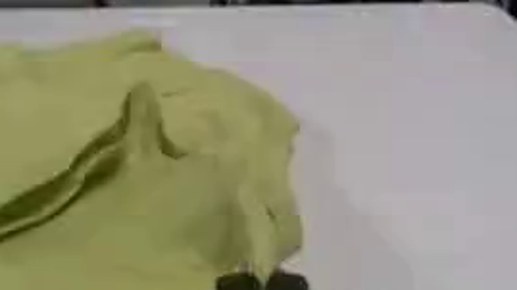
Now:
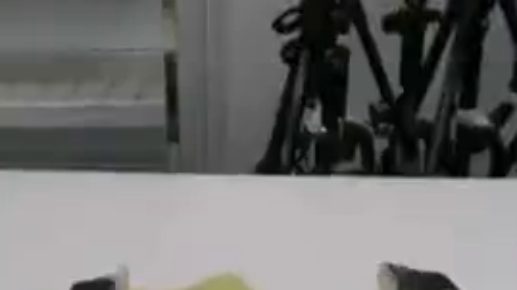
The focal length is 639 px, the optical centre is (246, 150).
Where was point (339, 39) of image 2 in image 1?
out of view
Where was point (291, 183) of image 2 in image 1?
[183, 12]
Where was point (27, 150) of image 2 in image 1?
out of view
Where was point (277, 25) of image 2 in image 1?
out of view
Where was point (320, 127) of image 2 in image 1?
out of view
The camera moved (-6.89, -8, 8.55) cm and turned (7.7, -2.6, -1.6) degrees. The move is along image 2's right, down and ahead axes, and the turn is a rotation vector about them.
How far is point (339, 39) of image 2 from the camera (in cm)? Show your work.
Same point in image 1: out of view, so can't triangulate
Depth ≈ 99.5 cm
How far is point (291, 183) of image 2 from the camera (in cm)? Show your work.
Same point in image 1: (183, 12)
Lens distortion: small
Corrected for the turn = (183, 12) rotated by (-7.7, 2.6, 1.6) degrees = (216, 99)
Disparity in y = 99 - 183 = -84 px
Pixels from centre = 99 - 150 = -51 px
Depth = (focal length · move down - pixels from centre · move ahead) / disparity = (639 · (-8) - (-51) · 8.55) / (-84) = (-5112 - (-436.05)) / (-84) = -4675.95 / (-84) = 55.7 cm
